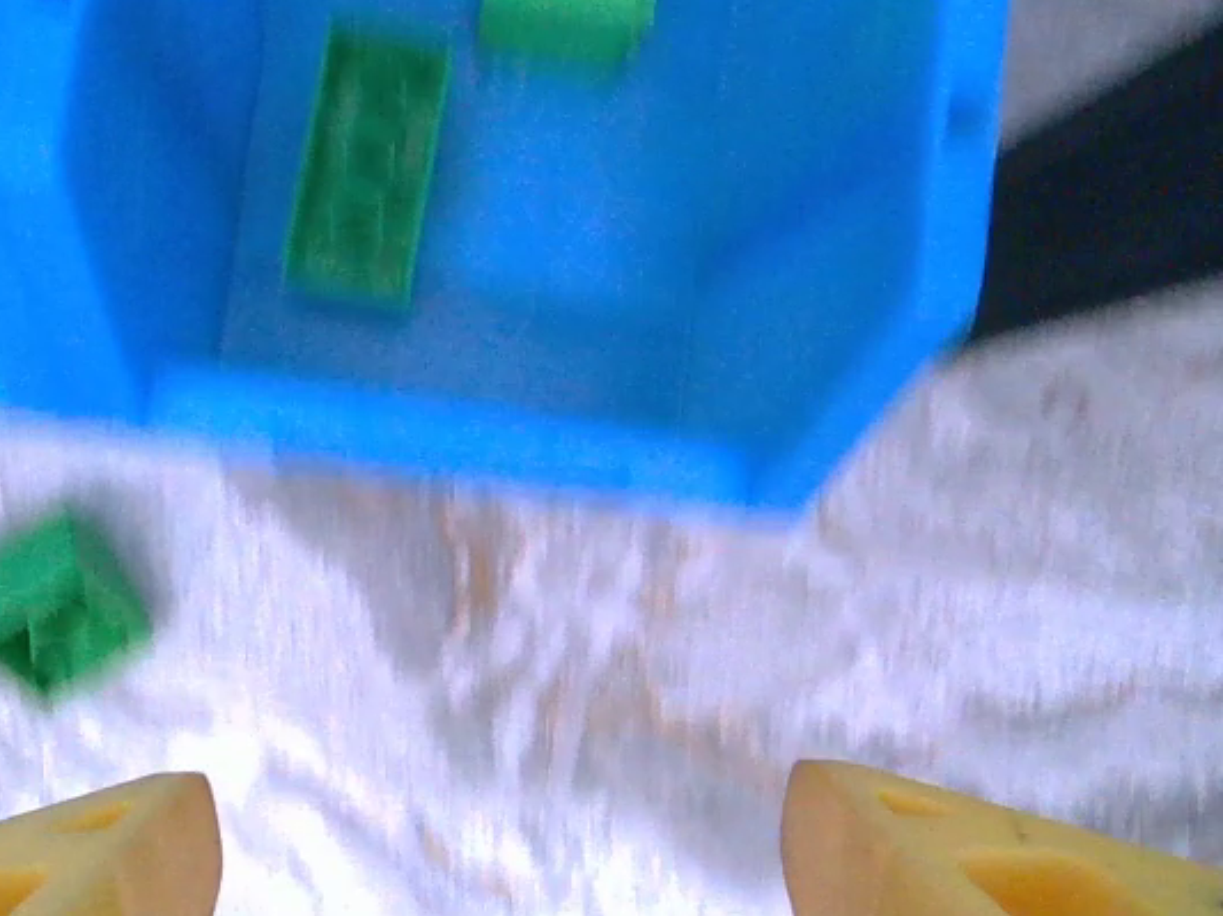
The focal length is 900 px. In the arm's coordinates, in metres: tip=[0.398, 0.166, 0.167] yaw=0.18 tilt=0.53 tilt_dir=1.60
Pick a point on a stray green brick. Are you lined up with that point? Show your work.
Stray green brick: pixel (53, 607)
Spot straight below the gripper: (450, 652)
Gap right in the image ≈ -0.096 m
Gap up in the image ≈ 0.015 m
Image right, in the arm's axes = (cos(yaw), sin(yaw)) = (cos(0.18), sin(0.18)) = (0.984, 0.179)
Image up, in the arm's axes = (-sin(yaw), cos(yaw)) = (-0.179, 0.984)
Move = gap right × image right + gap up × image up = -0.096 × (0.984, 0.179) + 0.015 × (-0.179, 0.984) = (-0.097, -0.002) m
New position = tip + move = (0.398, 0.166) + (-0.097, -0.002) = (0.301, 0.164) m
Length of the move = √((-0.097)² + (-0.002)²) = 0.097 m
Lined up (within 0.02 m)? 0.097 ≥ 0.02, so no
